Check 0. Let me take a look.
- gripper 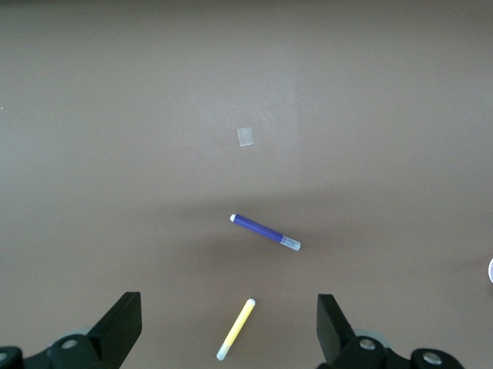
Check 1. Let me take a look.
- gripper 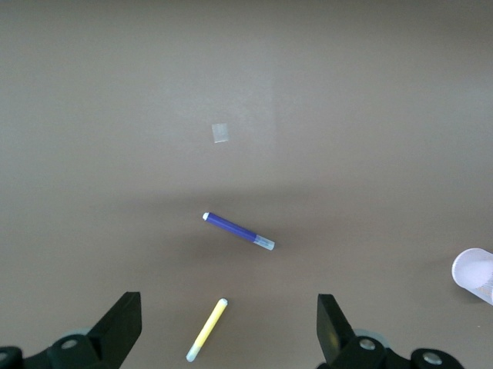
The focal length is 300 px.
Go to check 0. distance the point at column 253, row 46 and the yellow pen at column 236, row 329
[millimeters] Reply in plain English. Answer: Best guess: 499 millimeters.
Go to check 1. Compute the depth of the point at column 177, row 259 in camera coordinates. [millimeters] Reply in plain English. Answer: Approximately 523 millimeters.
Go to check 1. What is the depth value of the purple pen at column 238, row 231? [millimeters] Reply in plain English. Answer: I'd say 519 millimeters.
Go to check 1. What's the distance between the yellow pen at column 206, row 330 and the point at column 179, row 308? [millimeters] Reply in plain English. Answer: approx 64 millimeters
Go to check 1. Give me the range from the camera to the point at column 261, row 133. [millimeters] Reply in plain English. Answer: The point at column 261, row 133 sits about 502 millimeters away.
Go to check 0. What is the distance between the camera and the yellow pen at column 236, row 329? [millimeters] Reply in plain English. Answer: Maybe 544 millimeters.
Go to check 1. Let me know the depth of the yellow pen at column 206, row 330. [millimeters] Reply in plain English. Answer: Looks like 532 millimeters.
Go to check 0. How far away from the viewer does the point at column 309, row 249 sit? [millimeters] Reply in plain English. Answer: 535 millimeters from the camera.
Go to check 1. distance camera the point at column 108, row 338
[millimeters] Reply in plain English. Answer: Estimated at 117 millimeters.
